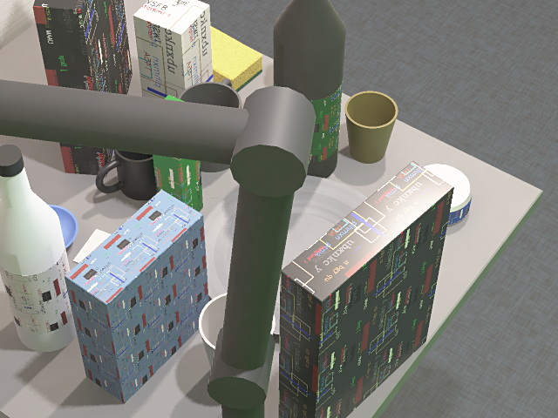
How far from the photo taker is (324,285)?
3.610 ft

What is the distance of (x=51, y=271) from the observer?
1.28m

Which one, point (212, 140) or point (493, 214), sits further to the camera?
point (493, 214)

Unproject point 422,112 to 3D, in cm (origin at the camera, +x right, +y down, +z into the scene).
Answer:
(32.9, -22.1, 266.7)

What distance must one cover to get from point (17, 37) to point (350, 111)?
1.762ft

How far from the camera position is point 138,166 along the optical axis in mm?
1487

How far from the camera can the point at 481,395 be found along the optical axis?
2178mm

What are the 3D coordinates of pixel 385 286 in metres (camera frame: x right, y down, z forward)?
(0.109, 0.079, 1.190)

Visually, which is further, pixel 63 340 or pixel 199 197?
pixel 199 197

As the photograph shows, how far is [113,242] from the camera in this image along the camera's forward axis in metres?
1.24

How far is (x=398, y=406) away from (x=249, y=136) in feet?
4.55

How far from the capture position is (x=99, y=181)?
1.49 metres

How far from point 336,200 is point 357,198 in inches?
1.04

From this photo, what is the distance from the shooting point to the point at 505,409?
2159mm

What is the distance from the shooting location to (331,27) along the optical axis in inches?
54.38

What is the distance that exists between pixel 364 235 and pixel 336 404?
23.3cm

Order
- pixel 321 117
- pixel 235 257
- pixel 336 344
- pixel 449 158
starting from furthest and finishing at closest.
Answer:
1. pixel 449 158
2. pixel 321 117
3. pixel 336 344
4. pixel 235 257
